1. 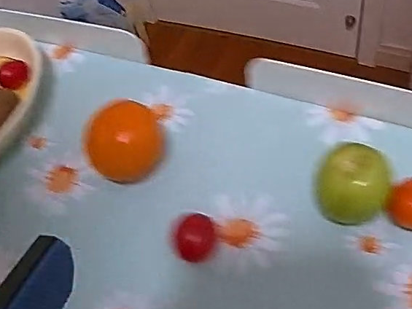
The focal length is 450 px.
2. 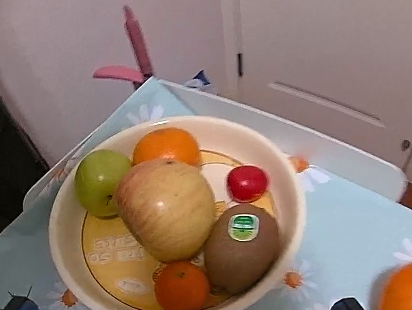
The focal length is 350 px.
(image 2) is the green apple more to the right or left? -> left
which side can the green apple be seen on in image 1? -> right
